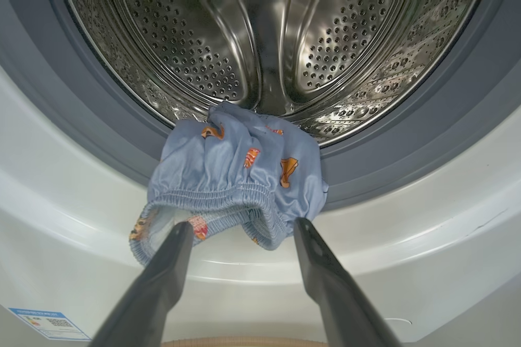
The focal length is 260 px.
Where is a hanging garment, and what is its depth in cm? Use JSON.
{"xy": [235, 177], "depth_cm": 15.8}
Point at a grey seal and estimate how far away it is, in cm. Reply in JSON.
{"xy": [375, 151], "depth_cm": 21.1}
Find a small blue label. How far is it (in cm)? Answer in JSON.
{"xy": [48, 324], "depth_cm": 31.4}
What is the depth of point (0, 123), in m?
0.149
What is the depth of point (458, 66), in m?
0.187
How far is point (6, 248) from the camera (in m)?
0.203
